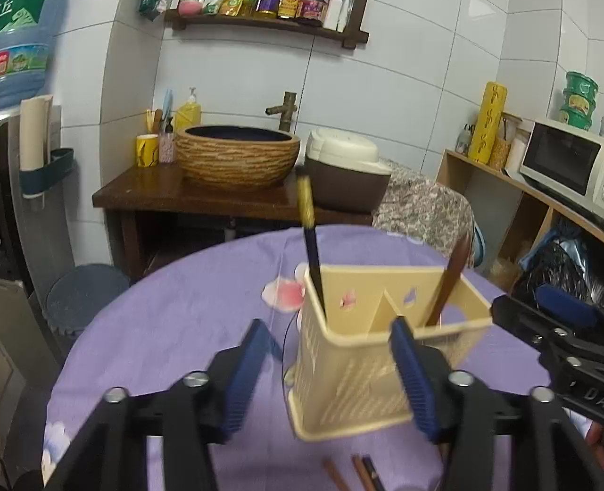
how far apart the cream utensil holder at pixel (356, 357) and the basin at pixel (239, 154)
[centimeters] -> approx. 62.8 centimetres
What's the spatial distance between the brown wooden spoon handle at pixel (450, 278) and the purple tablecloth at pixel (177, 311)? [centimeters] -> approx. 31.7 centimetres
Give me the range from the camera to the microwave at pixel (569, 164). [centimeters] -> approx. 60.6 centimetres
